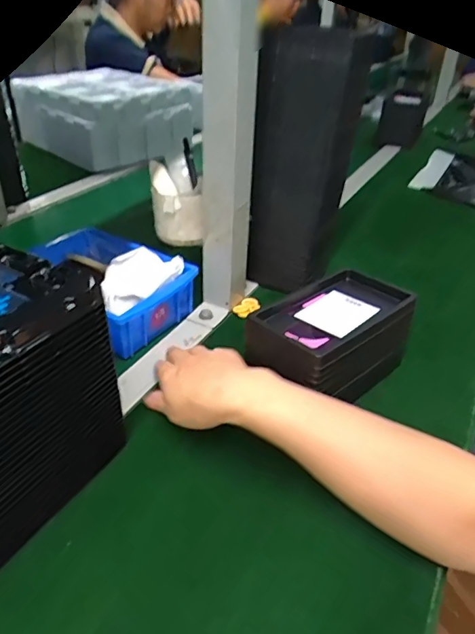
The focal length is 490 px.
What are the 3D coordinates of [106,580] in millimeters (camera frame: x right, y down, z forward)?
(-92, 185, 343)

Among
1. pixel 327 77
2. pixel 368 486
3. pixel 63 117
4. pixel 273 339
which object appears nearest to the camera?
pixel 368 486

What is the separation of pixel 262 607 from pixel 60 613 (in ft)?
0.447

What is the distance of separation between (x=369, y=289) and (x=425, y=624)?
1.032 feet

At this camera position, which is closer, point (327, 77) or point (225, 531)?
point (225, 531)

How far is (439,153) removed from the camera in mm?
1323

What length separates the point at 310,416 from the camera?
373 millimetres

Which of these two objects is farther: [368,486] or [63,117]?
[63,117]

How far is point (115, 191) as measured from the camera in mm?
991

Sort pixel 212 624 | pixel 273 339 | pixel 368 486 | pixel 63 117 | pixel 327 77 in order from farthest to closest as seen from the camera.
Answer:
pixel 63 117 > pixel 327 77 > pixel 273 339 > pixel 368 486 > pixel 212 624

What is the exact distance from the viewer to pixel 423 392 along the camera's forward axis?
1.901 ft

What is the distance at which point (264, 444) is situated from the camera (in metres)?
0.399

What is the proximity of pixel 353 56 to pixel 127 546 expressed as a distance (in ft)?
1.693

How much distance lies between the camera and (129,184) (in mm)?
1003

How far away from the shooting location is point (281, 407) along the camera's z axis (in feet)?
1.227

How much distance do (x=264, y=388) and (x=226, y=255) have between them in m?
0.242

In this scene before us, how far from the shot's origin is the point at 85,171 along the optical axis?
115.2 cm

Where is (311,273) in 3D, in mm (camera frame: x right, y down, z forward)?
(101, -59, 660)

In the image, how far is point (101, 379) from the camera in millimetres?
397

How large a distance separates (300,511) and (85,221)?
777 millimetres

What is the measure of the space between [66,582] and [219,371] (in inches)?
7.44

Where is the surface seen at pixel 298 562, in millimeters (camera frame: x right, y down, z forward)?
(44, 177, 352)

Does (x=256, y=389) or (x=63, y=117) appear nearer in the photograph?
(x=256, y=389)
